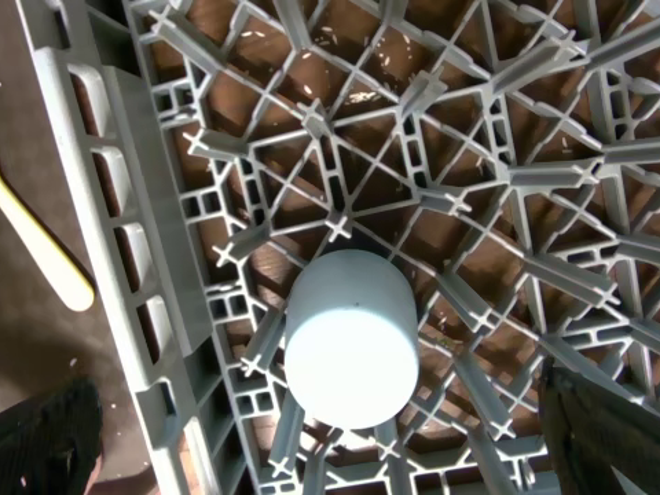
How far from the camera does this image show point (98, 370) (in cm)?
30.8

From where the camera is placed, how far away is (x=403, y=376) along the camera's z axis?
0.187 meters

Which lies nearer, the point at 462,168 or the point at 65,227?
the point at 462,168

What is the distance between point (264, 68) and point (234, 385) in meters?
0.205

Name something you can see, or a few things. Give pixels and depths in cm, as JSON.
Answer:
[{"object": "light blue cup", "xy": [348, 337], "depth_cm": 18.6}]

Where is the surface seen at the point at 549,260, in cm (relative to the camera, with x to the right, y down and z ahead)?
(12.1, 0.7, 25.1)

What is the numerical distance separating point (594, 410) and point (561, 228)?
0.669ft

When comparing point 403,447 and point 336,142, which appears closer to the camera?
point 336,142

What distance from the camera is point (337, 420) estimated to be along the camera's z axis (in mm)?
191

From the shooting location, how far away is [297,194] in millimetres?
277

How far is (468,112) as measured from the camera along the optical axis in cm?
26.5

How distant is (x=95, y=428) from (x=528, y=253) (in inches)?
9.62

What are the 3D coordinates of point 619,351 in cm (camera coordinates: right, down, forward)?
(17.4, 6.3, 27.5)

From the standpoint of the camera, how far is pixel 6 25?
0.275m

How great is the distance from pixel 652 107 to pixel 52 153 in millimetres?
362

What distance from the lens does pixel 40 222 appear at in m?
0.294

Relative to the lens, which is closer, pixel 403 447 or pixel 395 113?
pixel 395 113

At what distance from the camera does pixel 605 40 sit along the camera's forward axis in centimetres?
25.1
